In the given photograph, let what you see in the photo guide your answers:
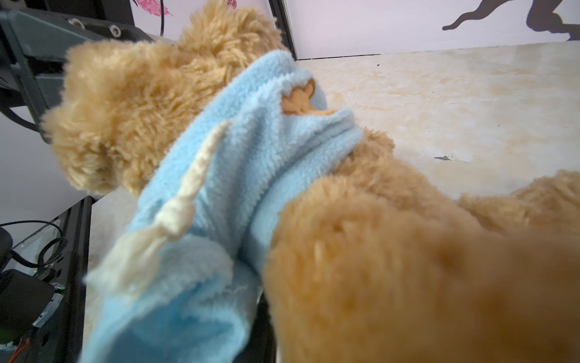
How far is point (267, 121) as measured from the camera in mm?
75

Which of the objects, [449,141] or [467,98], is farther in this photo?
[467,98]

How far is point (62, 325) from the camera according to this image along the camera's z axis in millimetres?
241

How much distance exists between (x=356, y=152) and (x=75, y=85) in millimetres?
114

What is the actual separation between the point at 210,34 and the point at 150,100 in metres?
0.038

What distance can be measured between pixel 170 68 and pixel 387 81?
42.0 centimetres

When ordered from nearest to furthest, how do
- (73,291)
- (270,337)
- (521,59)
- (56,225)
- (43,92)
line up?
(270,337)
(43,92)
(73,291)
(521,59)
(56,225)

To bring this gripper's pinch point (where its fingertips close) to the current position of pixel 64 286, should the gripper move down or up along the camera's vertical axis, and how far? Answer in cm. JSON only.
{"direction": "down", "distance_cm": 10.0}

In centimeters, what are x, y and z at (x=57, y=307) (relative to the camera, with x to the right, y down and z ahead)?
(-28.5, 16.2, 25.9)

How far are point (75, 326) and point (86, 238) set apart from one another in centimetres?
18.2

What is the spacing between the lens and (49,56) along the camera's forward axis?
106mm

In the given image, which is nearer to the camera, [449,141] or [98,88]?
[98,88]

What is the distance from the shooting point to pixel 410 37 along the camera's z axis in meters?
0.472

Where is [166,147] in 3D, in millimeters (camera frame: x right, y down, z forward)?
(-45, -9, 79)

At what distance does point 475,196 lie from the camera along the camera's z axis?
7.52 inches

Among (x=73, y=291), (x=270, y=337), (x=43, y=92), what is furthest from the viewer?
(x=73, y=291)

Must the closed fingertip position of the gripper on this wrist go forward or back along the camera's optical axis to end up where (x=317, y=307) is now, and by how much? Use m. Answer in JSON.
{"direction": "back", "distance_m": 0.044}

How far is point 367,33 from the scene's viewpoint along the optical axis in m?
0.532

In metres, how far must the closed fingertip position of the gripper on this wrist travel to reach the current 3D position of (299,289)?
0.044

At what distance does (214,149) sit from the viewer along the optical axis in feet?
0.225

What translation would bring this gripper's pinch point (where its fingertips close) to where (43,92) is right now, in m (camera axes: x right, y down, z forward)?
(-0.133, -0.092, 0.019)

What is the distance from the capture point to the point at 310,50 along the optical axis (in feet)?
2.266

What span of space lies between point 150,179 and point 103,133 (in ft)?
0.076

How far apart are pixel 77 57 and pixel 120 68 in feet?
0.087

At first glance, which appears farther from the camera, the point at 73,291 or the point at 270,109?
the point at 73,291

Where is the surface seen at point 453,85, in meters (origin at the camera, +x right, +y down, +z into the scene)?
(0.270, -0.127, 0.318)

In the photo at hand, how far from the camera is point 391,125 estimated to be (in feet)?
0.995
